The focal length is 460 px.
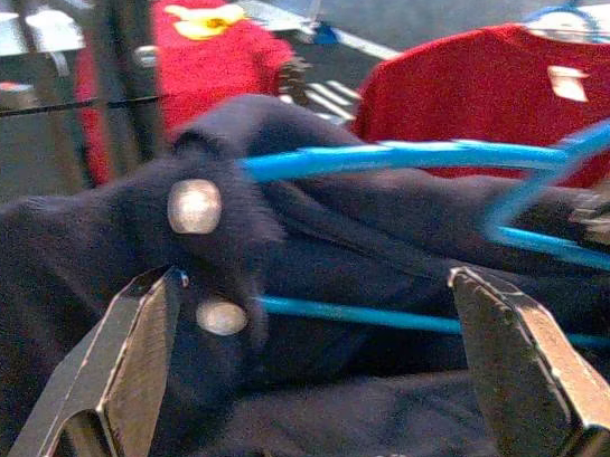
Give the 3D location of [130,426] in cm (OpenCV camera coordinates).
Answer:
(-2.9, 3.3, 7.5)

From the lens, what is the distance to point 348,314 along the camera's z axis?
189 mm

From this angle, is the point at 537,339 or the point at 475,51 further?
the point at 475,51

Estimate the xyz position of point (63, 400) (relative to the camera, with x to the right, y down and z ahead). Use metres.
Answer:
(-0.036, 0.025, 0.066)

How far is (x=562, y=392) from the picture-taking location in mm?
70

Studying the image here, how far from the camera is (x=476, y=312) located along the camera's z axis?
0.10m

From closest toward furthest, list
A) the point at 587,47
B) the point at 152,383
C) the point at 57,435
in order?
the point at 57,435, the point at 152,383, the point at 587,47

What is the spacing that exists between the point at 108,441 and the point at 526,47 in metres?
0.62

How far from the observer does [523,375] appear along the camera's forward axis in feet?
0.26

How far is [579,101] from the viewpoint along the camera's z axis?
544mm

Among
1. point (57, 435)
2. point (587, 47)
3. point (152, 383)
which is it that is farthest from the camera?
point (587, 47)

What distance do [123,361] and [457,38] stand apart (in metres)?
0.61

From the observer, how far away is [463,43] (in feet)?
1.89

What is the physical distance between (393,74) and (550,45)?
7.32 inches

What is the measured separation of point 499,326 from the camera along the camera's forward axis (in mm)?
89

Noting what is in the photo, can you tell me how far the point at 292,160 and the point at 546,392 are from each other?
2.91 inches

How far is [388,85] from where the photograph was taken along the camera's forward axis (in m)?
0.62

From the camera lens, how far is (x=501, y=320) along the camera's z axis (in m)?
0.09

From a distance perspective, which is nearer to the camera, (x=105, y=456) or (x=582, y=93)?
(x=105, y=456)

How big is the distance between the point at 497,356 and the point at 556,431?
2.0 centimetres

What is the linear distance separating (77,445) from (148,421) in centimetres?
2.0

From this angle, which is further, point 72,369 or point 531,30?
point 531,30

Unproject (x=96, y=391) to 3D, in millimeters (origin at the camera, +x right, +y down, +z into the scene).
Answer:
(-31, 24, 67)
